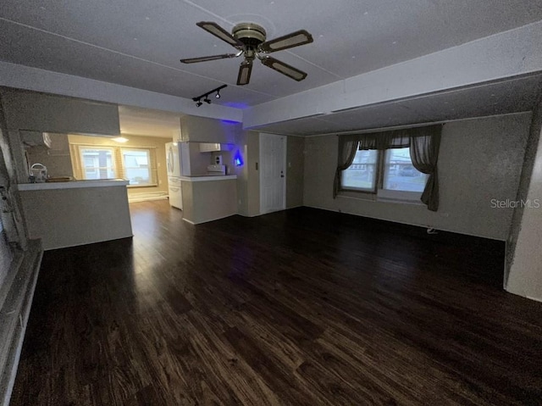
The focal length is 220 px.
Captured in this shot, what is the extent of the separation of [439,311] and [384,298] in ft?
1.51

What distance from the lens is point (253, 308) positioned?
6.91 ft

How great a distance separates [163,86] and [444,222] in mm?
5772

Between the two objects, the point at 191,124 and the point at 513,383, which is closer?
the point at 513,383

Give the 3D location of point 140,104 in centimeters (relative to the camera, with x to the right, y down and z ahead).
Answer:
(-222, -167, 366)

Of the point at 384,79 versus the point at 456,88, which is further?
the point at 384,79

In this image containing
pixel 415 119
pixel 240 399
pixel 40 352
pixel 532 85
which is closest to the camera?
pixel 240 399

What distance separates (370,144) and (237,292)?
4.57 metres

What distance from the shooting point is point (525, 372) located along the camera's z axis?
145 centimetres

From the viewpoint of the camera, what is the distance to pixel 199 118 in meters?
4.64

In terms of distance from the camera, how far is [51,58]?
2570 millimetres

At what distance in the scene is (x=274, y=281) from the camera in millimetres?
2561

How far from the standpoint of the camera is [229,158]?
589cm

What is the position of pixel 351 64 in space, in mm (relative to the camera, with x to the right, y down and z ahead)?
(1014, -1730, 2703)

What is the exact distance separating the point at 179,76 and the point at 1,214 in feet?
8.82

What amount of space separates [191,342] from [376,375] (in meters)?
1.35

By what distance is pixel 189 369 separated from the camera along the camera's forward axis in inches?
57.8

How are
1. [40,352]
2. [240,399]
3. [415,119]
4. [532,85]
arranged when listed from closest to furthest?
[240,399], [40,352], [532,85], [415,119]

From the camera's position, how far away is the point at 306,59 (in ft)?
8.39

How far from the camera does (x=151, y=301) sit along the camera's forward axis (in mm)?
2193

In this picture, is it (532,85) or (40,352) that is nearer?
(40,352)

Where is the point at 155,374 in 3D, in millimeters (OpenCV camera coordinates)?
(-769, 1137, 1434)

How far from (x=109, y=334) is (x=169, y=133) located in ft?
21.7
